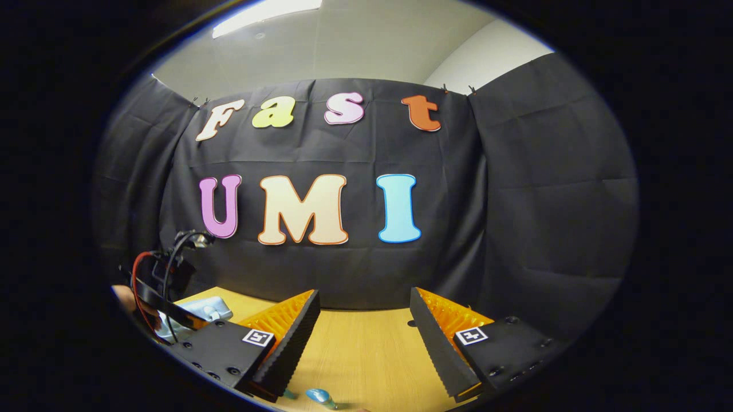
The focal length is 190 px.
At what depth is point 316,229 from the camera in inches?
27.11

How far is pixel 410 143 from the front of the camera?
786mm

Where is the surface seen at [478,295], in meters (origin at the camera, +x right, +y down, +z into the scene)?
(0.580, 0.499, 0.730)

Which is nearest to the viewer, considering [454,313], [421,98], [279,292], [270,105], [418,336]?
[454,313]

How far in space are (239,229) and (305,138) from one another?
0.54 m

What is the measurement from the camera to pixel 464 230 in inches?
30.43

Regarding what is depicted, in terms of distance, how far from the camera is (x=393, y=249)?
71.4 centimetres

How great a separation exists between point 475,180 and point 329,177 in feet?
2.31

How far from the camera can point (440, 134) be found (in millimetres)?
809

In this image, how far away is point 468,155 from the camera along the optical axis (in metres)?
0.80

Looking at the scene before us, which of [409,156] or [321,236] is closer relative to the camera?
[321,236]

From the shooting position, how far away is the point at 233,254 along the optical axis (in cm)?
63.1

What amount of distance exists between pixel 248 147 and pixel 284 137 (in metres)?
0.19

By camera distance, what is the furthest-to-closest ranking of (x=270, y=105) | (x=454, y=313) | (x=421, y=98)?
(x=421, y=98)
(x=270, y=105)
(x=454, y=313)

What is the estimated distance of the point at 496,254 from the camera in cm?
69.1

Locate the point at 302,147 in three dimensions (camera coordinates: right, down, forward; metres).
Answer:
(-0.280, -0.313, 0.731)

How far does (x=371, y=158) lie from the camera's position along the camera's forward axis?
0.76 metres

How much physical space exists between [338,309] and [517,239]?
0.85 meters

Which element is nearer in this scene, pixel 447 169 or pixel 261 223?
pixel 261 223

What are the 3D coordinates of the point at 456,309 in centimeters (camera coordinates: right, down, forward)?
(6.5, 8.1, 10.5)

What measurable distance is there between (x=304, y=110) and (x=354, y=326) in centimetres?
109.5

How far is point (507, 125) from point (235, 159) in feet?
4.39
